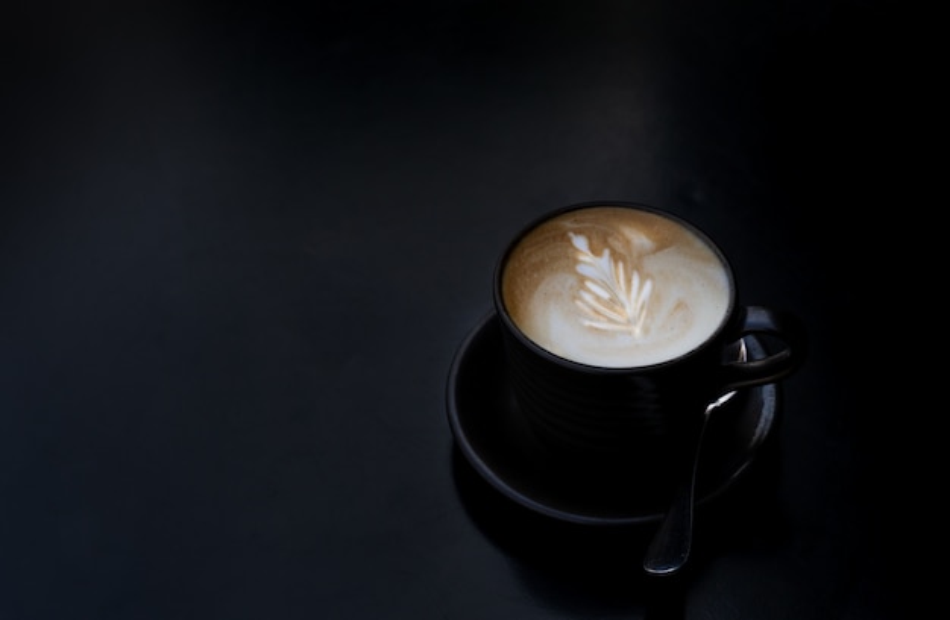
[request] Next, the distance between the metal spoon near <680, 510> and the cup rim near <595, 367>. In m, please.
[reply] approximately 0.068 m
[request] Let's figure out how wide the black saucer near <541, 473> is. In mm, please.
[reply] approximately 128 mm
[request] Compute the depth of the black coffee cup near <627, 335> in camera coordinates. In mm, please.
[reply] approximately 673 mm
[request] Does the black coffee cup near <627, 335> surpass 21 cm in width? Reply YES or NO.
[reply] NO
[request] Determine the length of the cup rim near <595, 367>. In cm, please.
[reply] approximately 9.9 cm
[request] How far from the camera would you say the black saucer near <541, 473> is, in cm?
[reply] approximately 67.9 cm
